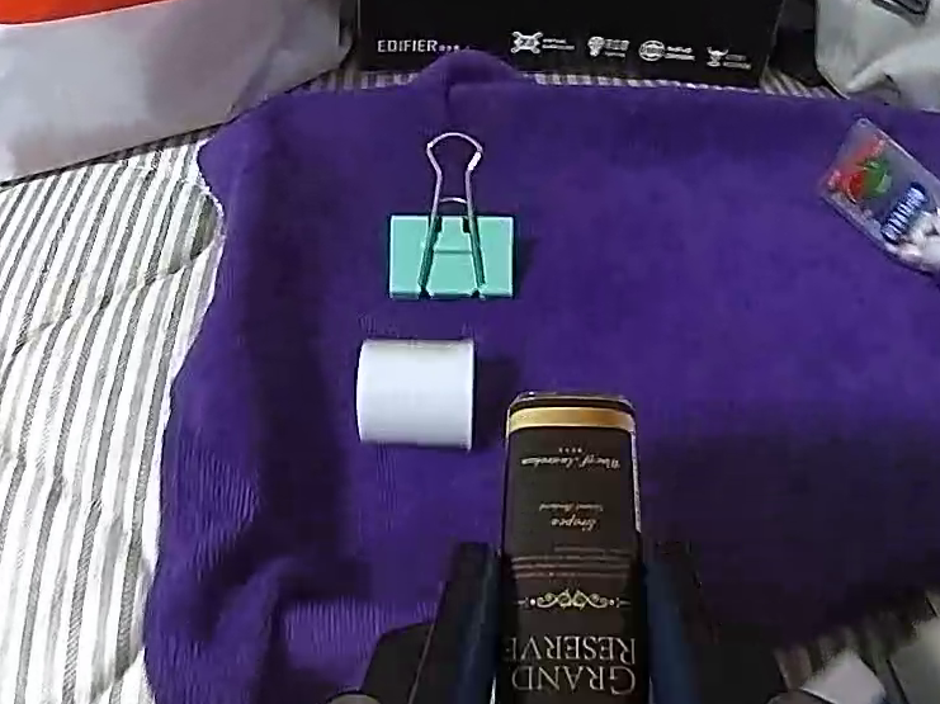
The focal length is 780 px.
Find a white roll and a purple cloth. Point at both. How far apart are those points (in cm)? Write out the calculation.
White roll: at (415, 391), depth ~ 20.2 cm
Purple cloth: at (707, 298), depth ~ 27.4 cm
Offset in the image plane ~ 9.5 cm
Depth offset = 27.4 - 20.2 = 7.2 cm
Total distance = sqrt(offset in the image plane**2 + depth offset**2) = sqrt(9.5**2 + 7.2**2) = 11.9 cm
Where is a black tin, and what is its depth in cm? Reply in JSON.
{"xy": [572, 604], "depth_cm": 11.1}
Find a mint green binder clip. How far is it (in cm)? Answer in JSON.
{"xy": [452, 246], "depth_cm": 25.2}
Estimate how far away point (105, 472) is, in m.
0.205
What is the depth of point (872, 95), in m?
0.371
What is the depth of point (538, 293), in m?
0.263
